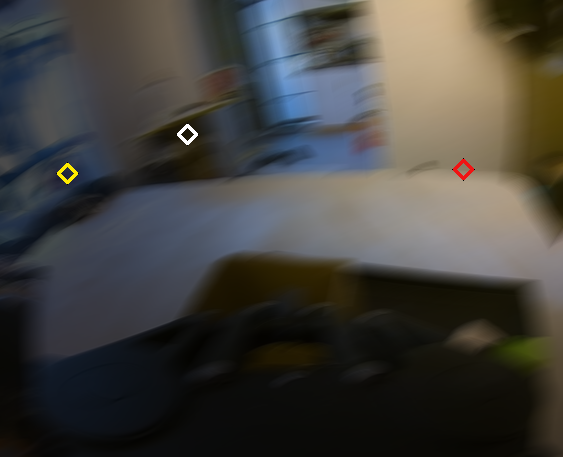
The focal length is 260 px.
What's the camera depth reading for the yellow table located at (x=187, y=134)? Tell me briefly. About 102.9 cm from the camera.
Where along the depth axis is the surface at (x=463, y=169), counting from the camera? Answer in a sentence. The camera is 129.2 cm from the surface at (x=463, y=169).
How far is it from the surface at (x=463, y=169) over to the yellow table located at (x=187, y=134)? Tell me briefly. Around 151.6 cm, point to point.
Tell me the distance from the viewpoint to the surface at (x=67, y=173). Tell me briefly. Looks like 160.7 cm.
